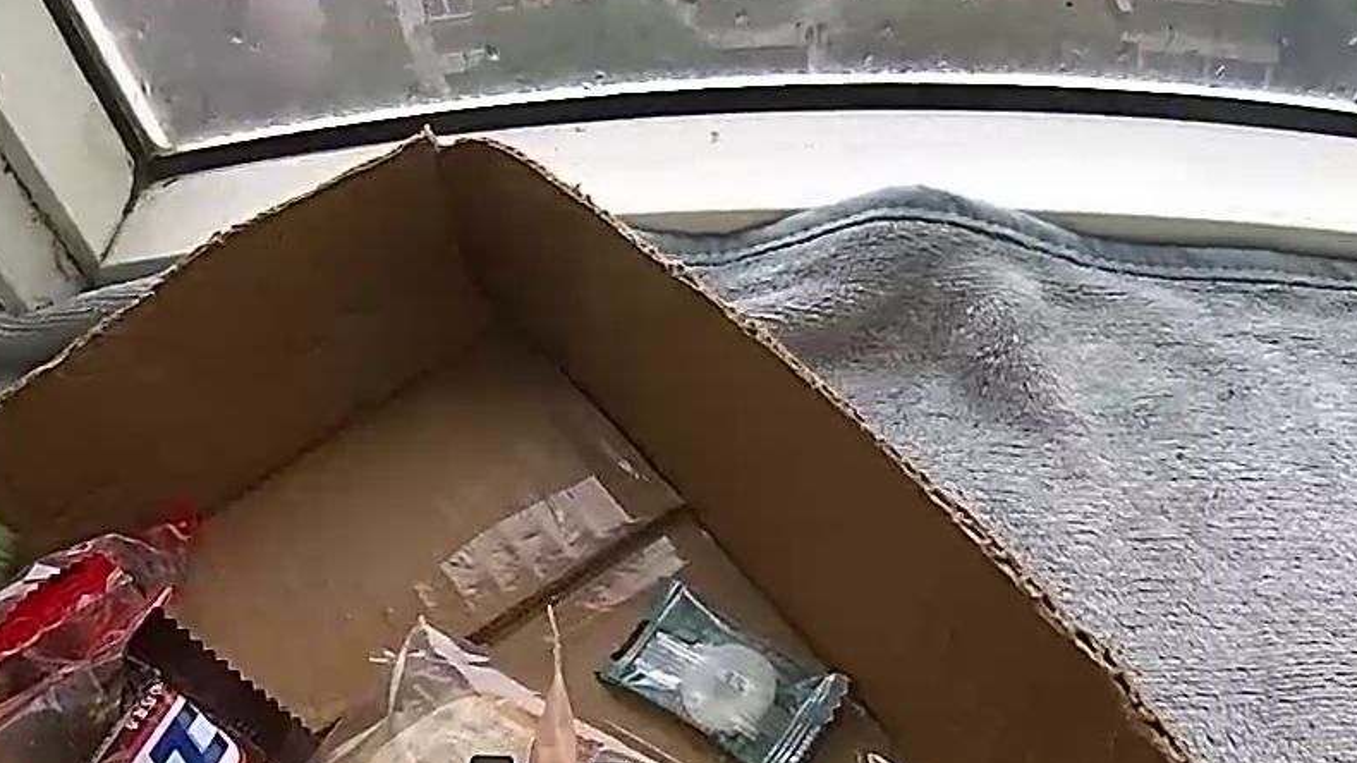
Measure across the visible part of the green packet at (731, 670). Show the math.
Physical size ≈ 2.1 cm
Edge pixels: (694, 727), (753, 638)
Apparent size = √((753 − 694)² + (727 − 638)²) = 107 px
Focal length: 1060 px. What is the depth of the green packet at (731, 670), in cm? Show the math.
Depth = focal length × physical size / apparent size = 1060 × 2.1 / 107 = 20.8 cm
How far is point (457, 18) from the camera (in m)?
0.283
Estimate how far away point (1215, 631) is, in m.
0.188
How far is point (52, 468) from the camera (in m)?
0.239
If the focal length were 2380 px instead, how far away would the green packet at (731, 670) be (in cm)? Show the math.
Depth = focal length × physical size / apparent size = 2380 × 2.1 / 107 = 46.7 cm
